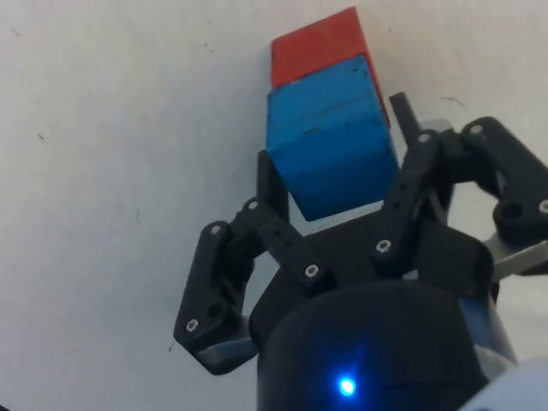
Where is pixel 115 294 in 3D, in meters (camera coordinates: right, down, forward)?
(-0.137, 0.068, 0.446)

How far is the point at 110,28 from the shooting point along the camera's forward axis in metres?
0.287

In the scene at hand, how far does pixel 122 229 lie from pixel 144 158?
0.236 feet

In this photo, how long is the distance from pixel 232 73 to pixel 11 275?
0.260m

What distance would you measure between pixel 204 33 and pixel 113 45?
5.2 cm

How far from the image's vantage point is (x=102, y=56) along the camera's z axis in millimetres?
298

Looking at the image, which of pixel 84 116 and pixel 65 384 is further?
pixel 65 384

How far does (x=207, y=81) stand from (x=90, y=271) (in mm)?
201

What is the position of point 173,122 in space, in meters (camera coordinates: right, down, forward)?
(-0.064, -0.058, 0.328)

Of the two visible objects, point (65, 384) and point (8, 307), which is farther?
point (65, 384)

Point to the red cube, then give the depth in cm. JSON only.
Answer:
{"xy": [317, 47], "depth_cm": 26.3}

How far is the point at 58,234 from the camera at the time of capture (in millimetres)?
394

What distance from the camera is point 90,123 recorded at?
0.328 meters

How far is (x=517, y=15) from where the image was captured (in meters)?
0.286

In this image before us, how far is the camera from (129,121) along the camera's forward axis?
0.327 m

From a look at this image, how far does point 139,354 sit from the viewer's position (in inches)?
20.05

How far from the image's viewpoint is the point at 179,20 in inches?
11.21

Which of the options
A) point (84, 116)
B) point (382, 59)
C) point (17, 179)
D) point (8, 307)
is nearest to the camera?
point (382, 59)
